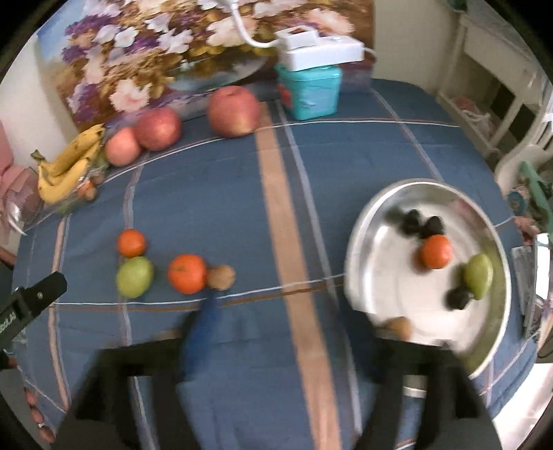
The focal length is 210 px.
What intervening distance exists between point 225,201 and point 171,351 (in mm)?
195

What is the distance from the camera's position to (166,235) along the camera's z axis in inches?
9.15

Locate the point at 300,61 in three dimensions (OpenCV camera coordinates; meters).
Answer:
(0.033, -0.225, 0.203)

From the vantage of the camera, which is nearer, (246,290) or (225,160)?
(246,290)

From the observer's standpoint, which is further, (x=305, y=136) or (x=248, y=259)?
(x=305, y=136)

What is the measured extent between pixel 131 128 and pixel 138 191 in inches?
5.16

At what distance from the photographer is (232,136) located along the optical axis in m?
0.277

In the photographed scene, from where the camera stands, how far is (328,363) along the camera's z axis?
16.8cm

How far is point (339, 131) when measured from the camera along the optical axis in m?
0.272

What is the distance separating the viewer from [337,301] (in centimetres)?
19.0

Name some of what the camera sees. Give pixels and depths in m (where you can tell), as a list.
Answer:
- teal box (309, 90): 0.239 m
- steel bowl (359, 242): 0.178 m
- green fruit (479, 276)

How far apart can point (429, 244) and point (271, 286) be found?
16.8cm

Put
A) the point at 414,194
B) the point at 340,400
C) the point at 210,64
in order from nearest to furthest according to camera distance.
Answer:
the point at 340,400 → the point at 414,194 → the point at 210,64

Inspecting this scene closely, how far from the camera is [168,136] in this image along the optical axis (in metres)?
0.274

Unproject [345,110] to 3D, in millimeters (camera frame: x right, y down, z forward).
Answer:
(118, -213, 296)

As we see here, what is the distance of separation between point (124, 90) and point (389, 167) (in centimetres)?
44.7

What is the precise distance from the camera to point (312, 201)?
0.748 ft

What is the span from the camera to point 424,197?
0.668 ft
